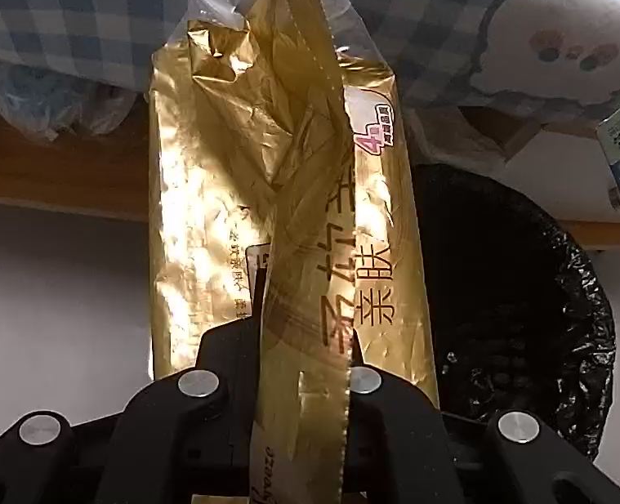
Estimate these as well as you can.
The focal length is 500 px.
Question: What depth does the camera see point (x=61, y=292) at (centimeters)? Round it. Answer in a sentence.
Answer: The distance between the lens and point (x=61, y=292) is 52 cm.

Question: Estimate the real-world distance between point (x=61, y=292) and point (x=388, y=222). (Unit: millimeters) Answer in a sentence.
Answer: The distance separating point (x=61, y=292) and point (x=388, y=222) is roughly 479 mm.

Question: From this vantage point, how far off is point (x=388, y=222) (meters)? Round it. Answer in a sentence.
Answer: Point (x=388, y=222) lies at roughly 0.15 m from the camera.

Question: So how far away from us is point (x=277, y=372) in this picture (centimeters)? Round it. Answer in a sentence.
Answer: From the viewpoint of this photo, point (x=277, y=372) is 8 cm away.

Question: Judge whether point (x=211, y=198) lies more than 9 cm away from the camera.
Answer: Yep.

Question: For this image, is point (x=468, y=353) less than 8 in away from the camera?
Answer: Nope.

